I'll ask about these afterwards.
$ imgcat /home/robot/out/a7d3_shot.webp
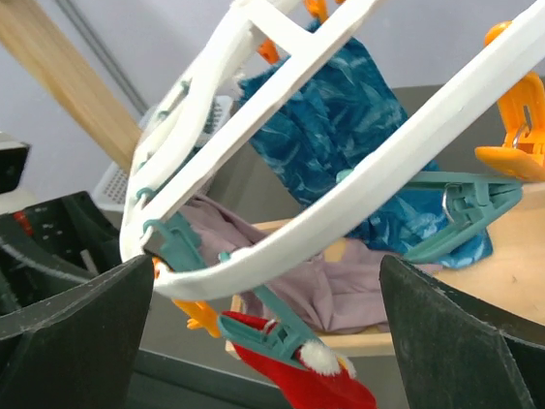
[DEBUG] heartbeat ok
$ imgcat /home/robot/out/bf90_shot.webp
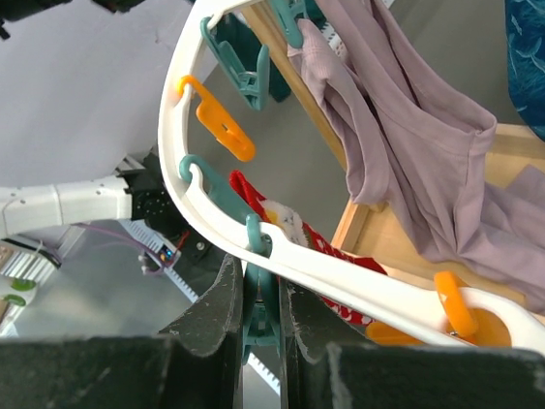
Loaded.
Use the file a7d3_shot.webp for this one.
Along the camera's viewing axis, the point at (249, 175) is 88.8 centimeters out.
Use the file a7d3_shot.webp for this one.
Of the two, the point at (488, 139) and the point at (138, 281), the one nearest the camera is the point at (138, 281).
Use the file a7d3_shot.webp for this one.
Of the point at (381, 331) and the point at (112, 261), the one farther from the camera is the point at (381, 331).
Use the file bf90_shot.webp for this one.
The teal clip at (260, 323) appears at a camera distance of 12.1 centimeters.
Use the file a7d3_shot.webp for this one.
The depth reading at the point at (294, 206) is 78.5 centimeters.
